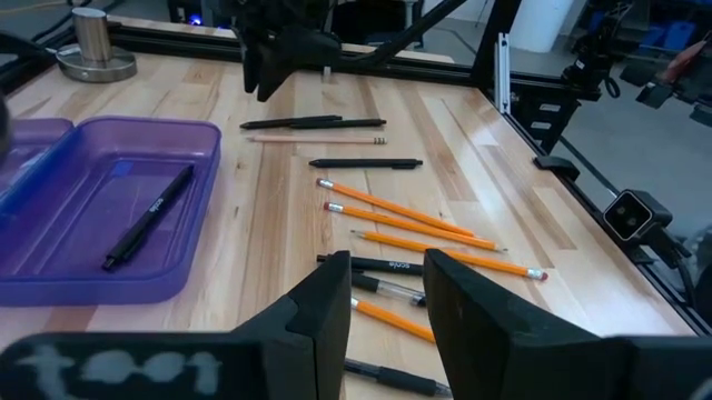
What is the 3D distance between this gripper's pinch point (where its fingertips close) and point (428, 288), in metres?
0.014

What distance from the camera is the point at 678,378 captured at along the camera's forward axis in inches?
1.49

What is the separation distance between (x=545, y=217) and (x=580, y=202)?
74 millimetres

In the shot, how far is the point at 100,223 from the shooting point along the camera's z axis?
30.7 cm

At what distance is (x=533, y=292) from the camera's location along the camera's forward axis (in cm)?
32.7

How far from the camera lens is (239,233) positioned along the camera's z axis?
327 mm

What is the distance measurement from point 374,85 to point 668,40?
4993 millimetres

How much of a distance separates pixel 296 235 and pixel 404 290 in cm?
11.1

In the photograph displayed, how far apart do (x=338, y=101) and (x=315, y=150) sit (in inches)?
6.18

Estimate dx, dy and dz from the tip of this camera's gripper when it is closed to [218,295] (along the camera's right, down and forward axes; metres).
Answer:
(-0.117, 0.051, 0.166)

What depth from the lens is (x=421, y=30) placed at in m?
0.644

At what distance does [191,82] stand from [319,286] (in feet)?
1.866

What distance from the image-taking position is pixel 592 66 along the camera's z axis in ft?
2.387

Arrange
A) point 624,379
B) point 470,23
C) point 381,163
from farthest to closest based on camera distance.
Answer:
point 470,23
point 381,163
point 624,379

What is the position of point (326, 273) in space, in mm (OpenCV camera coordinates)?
(-8, 17, 87)

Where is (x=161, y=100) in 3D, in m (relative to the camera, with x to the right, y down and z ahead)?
(-0.271, -0.143, 0.493)

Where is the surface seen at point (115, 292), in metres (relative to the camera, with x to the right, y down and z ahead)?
(-0.165, 0.060, 0.242)

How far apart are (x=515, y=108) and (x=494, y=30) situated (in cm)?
17.2

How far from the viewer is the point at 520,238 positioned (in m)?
0.385

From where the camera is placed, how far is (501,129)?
23.22 inches

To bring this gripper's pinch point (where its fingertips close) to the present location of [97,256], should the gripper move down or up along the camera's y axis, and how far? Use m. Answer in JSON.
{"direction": "down", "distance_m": 0.022}

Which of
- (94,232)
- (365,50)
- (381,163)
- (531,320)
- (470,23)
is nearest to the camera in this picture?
(531,320)

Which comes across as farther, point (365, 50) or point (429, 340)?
point (365, 50)

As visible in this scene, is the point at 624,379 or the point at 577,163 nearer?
the point at 624,379

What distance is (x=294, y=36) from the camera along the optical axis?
0.368 meters

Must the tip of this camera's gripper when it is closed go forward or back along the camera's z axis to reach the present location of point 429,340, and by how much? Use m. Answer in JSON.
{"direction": "forward", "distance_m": 0.162}
